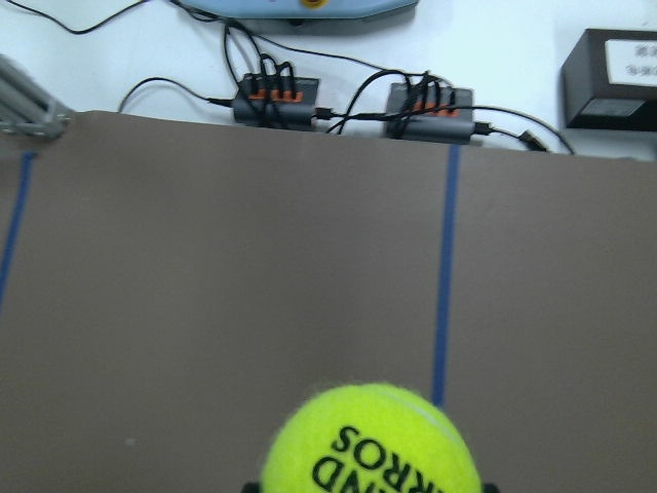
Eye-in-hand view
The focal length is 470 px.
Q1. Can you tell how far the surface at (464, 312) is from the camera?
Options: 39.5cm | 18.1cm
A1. 39.5cm

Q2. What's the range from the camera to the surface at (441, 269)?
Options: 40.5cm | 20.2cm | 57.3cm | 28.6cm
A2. 40.5cm

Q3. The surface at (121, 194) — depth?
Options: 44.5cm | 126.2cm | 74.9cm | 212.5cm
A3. 44.5cm

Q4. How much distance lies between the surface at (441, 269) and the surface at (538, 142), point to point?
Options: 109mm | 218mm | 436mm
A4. 218mm

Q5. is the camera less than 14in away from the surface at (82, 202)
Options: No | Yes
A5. No

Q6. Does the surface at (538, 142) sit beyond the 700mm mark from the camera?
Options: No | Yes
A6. No

